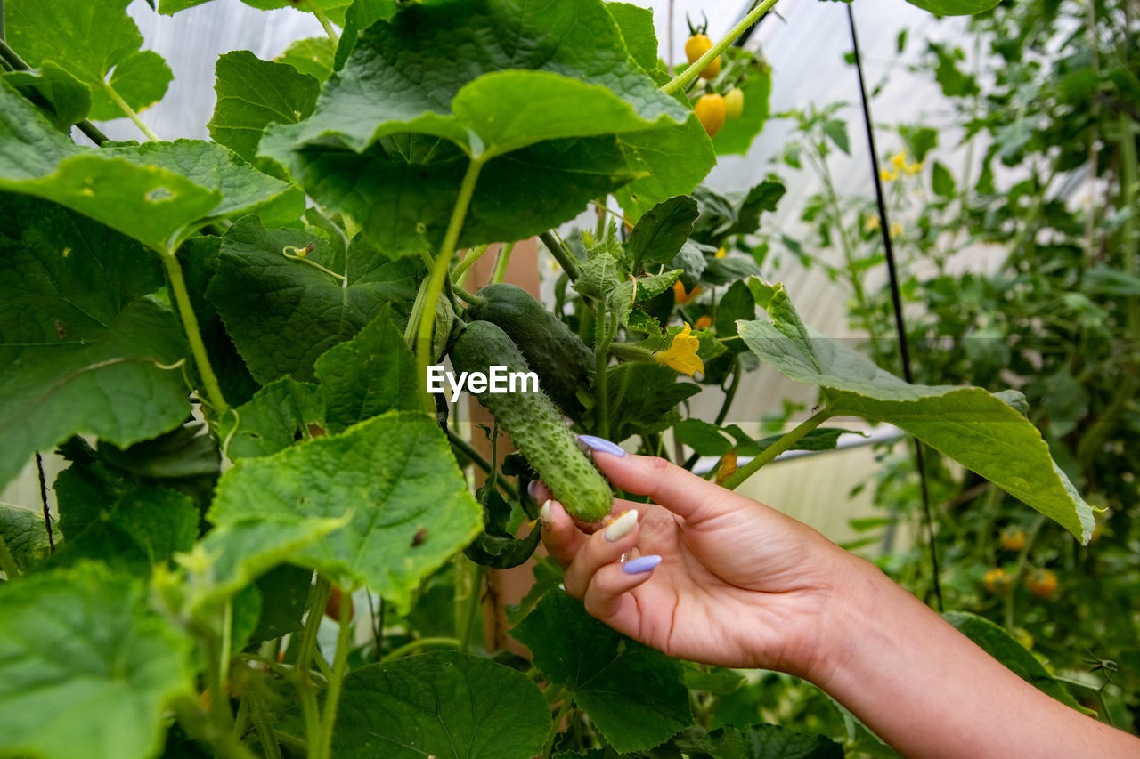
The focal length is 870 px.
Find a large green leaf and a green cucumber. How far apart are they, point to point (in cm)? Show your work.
Large green leaf: at (920, 409), depth ~ 41.9 cm
Green cucumber: at (533, 422), depth ~ 39.2 cm
Offset in the image plane ~ 18.6 cm
Depth offset = 41.9 - 39.2 = 2.7 cm
Straight-line distance = sqrt(offset in the image plane**2 + depth offset**2) = sqrt(18.6**2 + 2.7**2) = 18.8 cm
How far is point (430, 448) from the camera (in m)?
0.312
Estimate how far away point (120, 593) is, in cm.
25.6
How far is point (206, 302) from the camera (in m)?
0.395
